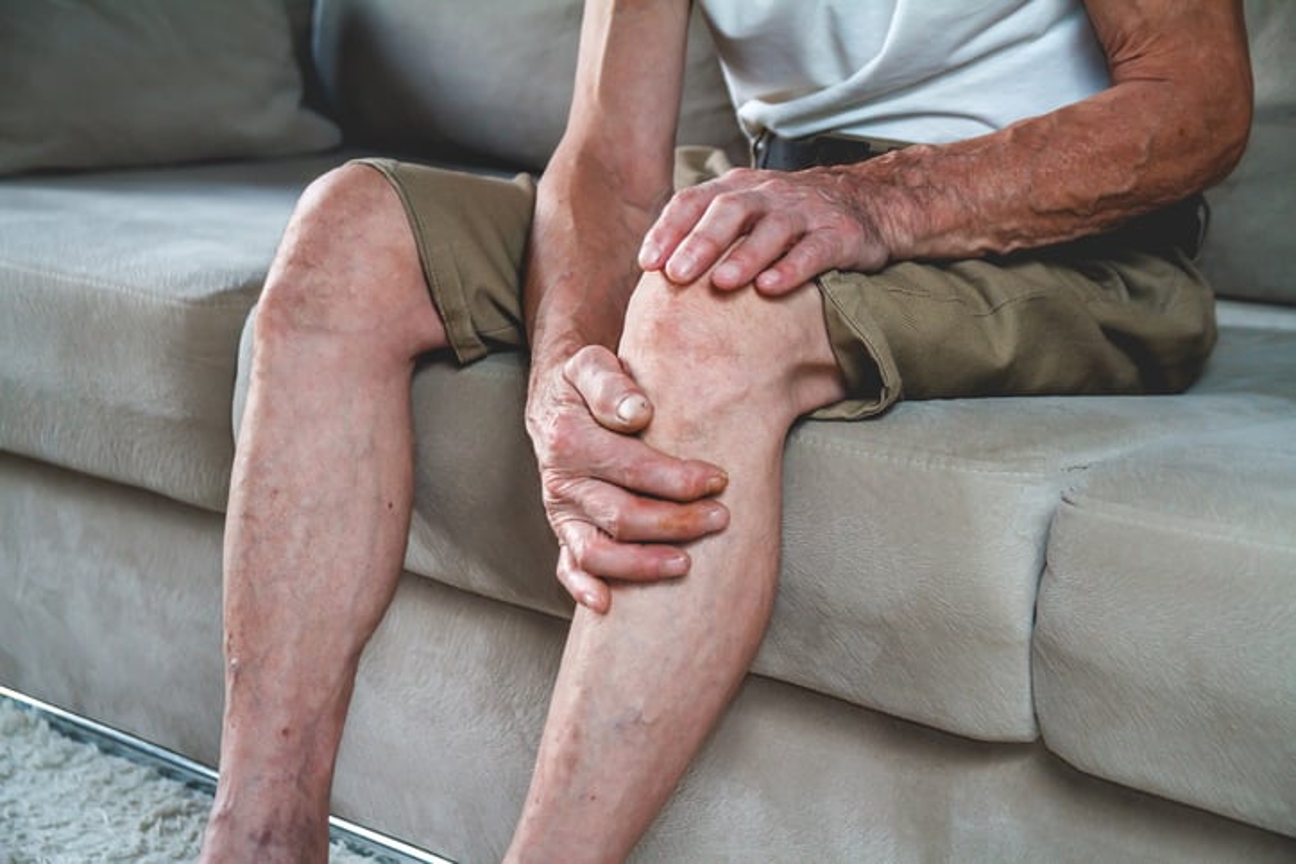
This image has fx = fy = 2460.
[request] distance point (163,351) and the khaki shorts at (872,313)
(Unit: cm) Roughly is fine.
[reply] Approximately 59 centimeters.
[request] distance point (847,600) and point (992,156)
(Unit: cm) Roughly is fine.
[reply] Approximately 31 centimeters.
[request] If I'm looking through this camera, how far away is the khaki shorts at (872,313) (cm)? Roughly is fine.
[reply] Approximately 149 centimeters.
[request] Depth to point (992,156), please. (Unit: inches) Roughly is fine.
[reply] Approximately 62 inches.
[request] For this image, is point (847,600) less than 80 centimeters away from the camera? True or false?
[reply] False.
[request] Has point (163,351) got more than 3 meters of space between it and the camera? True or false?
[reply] False.
